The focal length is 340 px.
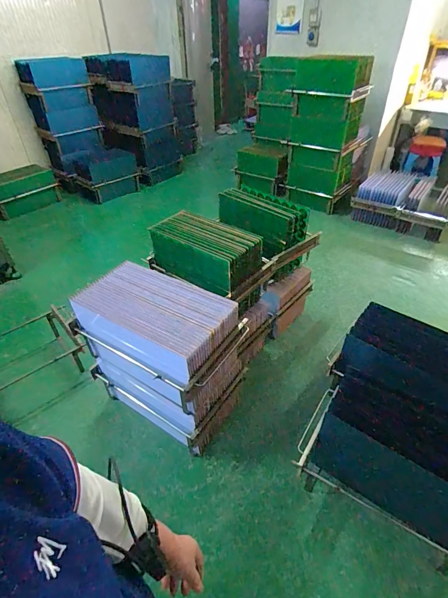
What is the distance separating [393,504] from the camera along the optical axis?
1338mm

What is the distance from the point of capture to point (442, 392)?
143.8 centimetres

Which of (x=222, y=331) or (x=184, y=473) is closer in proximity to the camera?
(x=222, y=331)

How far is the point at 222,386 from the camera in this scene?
1514 mm

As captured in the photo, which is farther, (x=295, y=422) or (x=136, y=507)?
(x=295, y=422)

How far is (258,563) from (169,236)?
1.42m

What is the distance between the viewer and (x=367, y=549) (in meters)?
1.28

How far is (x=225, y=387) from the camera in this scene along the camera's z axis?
1.56 m

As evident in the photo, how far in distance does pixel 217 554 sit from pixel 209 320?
0.89 metres

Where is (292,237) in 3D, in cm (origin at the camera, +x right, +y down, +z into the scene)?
(38.8, -34.7, 191.5)

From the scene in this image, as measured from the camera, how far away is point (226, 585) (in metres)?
1.23

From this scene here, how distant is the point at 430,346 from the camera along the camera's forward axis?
5.084ft

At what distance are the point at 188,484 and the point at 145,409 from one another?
39.6 centimetres

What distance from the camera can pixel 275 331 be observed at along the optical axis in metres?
2.16

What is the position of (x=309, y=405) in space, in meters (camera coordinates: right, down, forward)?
(0.433, 0.543, 1.723)

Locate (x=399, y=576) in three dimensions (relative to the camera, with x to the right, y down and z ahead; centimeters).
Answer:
(62.7, 99.1, 121.0)

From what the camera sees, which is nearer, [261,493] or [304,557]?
[304,557]

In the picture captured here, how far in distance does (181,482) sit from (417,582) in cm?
93.3

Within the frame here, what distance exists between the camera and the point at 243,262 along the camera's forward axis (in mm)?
1562

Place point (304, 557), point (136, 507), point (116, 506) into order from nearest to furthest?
point (116, 506), point (136, 507), point (304, 557)

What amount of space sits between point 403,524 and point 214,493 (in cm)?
74.1

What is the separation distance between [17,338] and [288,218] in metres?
1.80

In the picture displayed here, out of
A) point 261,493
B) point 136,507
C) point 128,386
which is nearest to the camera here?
point 136,507
